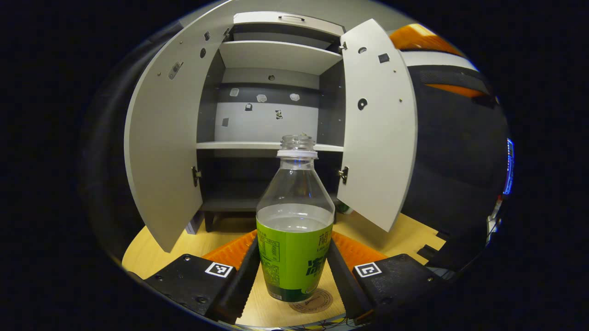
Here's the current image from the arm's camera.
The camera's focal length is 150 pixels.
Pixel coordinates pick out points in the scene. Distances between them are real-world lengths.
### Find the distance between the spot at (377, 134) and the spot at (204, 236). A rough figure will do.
61 centimetres

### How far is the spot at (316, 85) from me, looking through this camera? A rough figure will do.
64 centimetres

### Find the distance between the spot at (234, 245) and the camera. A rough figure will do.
10 centimetres

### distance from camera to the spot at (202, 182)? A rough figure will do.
39 centimetres

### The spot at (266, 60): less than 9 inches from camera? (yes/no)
no

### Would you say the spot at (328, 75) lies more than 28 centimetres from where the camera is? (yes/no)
yes

